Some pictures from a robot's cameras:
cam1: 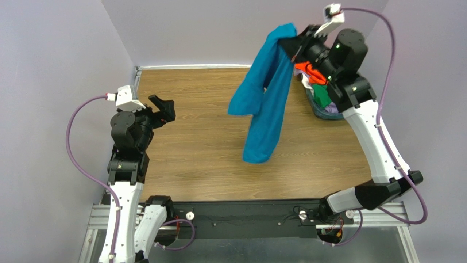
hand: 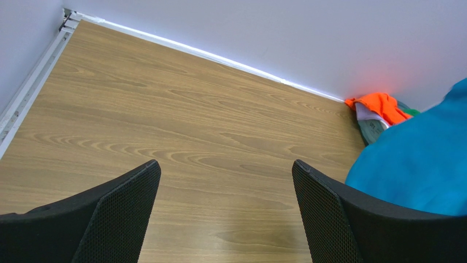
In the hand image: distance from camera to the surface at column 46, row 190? That's 36.8 centimetres.
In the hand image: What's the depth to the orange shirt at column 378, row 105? I'd say 72.2 centimetres.
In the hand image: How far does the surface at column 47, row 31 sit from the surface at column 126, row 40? About 15.7 centimetres apart.
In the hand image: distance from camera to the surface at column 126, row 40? The surface at column 126, row 40 sits about 58.0 centimetres away.
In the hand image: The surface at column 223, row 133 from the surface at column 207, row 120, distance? I get 4.9 centimetres.
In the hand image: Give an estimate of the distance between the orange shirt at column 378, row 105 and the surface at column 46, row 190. roughly 83.5 centimetres
